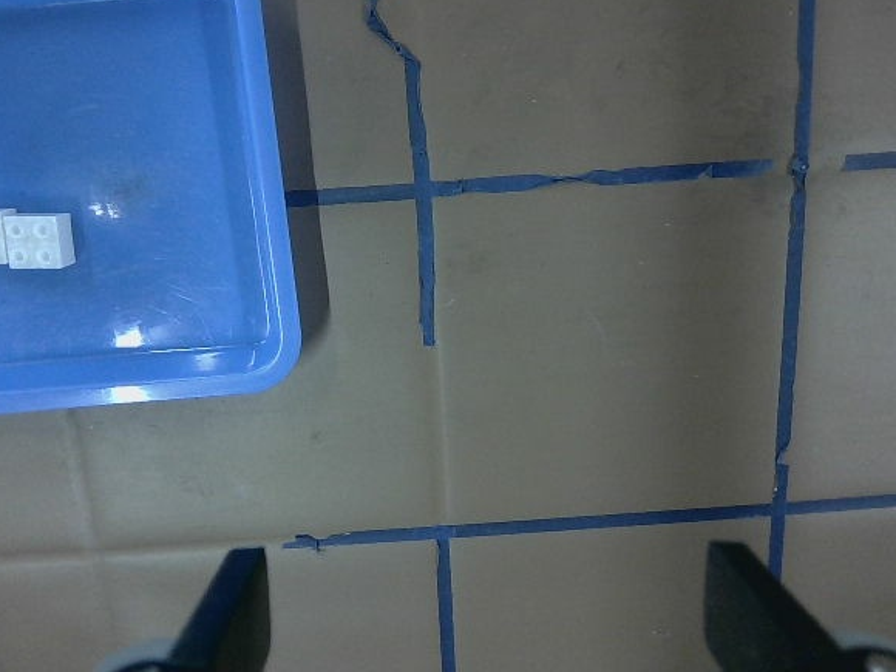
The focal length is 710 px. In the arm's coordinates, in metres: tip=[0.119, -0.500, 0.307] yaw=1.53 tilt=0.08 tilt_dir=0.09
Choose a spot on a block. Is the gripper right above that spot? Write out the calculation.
Block: at (40, 238)
Spot straight below the gripper: (444, 308)
Offset right in the image ~ -0.243 m
Offset up in the image ~ 0.052 m
Image right, in the arm's axes = (cos(yaw), sin(yaw)) = (cos(1.53), sin(1.53)) = (0.041, 0.999)
Image up, in the arm's axes = (-sin(yaw), cos(yaw)) = (-0.999, 0.041)
Move = offset right * image right + offset up * image up = -0.243 * (0.041, 0.999) + 0.052 * (-0.999, 0.041) = (-0.062, -0.241) m
New position = tip + move = (0.119, -0.500) + (-0.062, -0.241) = (0.057, -0.741) m
Length of the move = sqrt((-0.062)**2 + (-0.241)**2) = 0.249 m
Lined up (within 0.02 m)? 0.249 >= 0.02, so no
